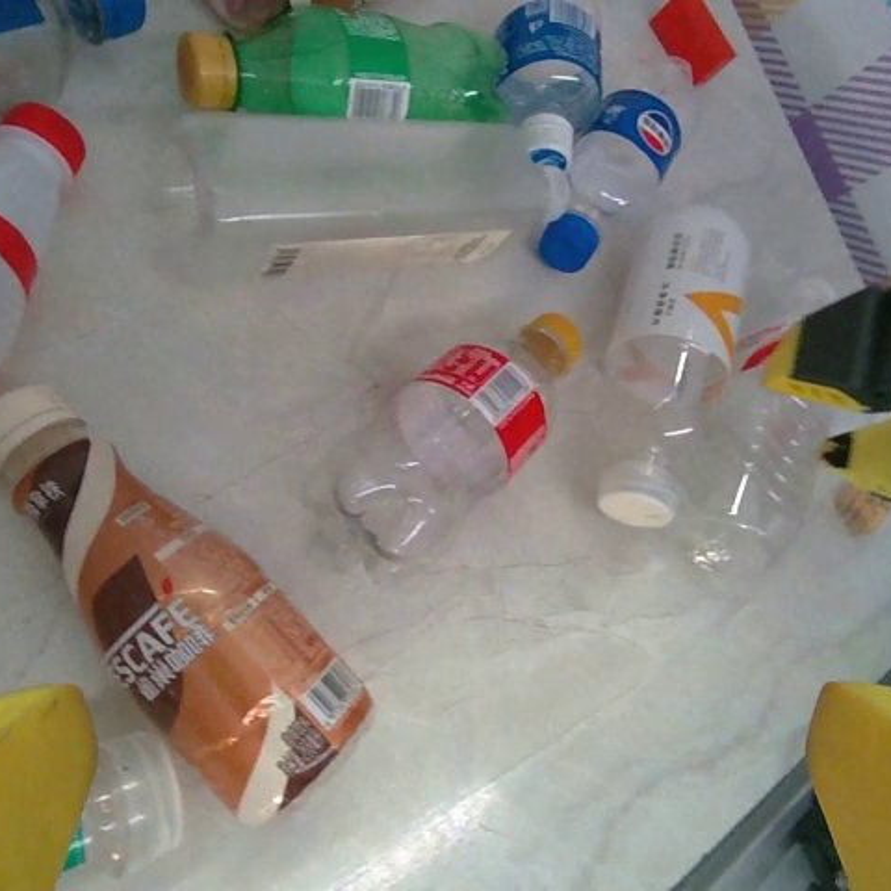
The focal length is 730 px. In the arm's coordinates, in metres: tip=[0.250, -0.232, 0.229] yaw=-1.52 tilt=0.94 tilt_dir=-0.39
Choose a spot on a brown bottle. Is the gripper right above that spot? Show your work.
Brown bottle: pixel (197, 633)
Spot straight below the gripper: (186, 726)
Error right in the image ≈ -0.002 m
Error up in the image ≈ 0.027 m
Image right, in the arm's axes = (cos(yaw), sin(yaw)) = (cos(-1.52), sin(-1.52)) = (0.051, -0.999)
Image up, in the arm's axes = (-sin(yaw), cos(yaw)) = (0.999, 0.051)
Move = error right · image right + error up · image up = -0.002 · (0.051, -0.999) + 0.027 · (0.999, 0.051) = (0.027, 0.003) m
Target = tip + move = (0.250, -0.232) + (0.027, 0.003) = (0.277, -0.229) m
Distance to move = √(0.027² + 0.003²) = 0.027 m
Lined up (within 0.02 m)? 0.027 ≥ 0.02, so no
